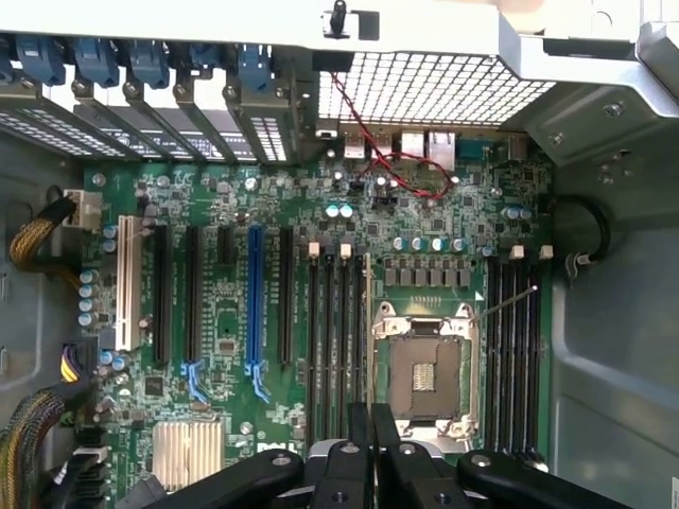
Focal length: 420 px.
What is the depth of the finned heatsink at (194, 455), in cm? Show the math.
Real span ~ 4.6 cm
Edge pixels: (153, 455), (223, 455)
Span in the image = 223 - 153 = 70 px
Distance from the camera = focal length * real span / span in the image = 420 * 4.6 / 70 = 27.6 cm
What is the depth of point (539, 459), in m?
0.282
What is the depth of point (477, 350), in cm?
29.2
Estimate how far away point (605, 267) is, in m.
0.249
